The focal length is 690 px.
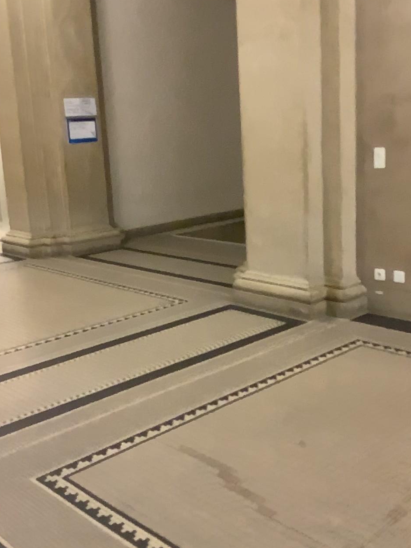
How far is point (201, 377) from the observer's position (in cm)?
404

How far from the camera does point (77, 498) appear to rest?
2826mm

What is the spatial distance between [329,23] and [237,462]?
10.5ft

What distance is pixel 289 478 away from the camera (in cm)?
288

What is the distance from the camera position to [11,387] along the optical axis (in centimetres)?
403

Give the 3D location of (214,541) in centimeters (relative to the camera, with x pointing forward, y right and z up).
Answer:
(250, 3, -96)

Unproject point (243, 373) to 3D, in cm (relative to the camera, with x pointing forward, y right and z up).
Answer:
(406, 23, -59)

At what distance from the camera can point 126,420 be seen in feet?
11.6

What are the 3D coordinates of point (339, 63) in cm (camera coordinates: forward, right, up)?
(479, 94, 148)

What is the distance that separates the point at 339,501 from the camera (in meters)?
2.70

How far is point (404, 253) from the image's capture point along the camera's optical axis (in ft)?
16.2

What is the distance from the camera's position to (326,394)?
3.72 metres

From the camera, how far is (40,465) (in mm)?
3113
